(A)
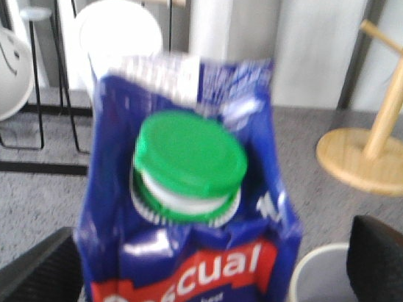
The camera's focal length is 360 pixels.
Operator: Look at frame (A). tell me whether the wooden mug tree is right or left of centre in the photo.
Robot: right
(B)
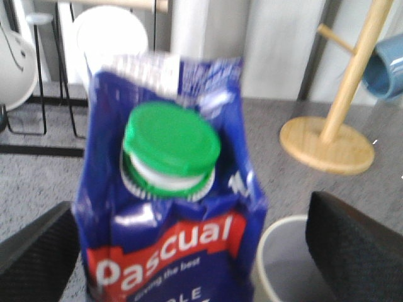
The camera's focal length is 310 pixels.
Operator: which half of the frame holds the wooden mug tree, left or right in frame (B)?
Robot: right
